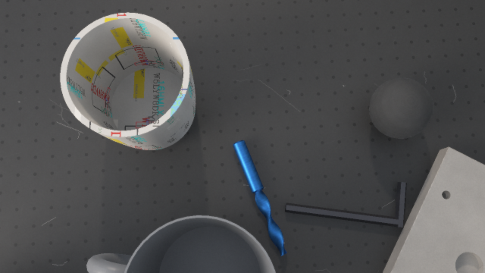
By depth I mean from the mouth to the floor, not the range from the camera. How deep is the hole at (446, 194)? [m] 0.007 m
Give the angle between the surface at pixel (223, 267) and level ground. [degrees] 0 degrees
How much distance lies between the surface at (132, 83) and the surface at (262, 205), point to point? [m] 0.123 m
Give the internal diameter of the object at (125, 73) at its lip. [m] 0.063 m
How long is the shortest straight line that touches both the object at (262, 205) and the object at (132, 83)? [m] 0.032 m
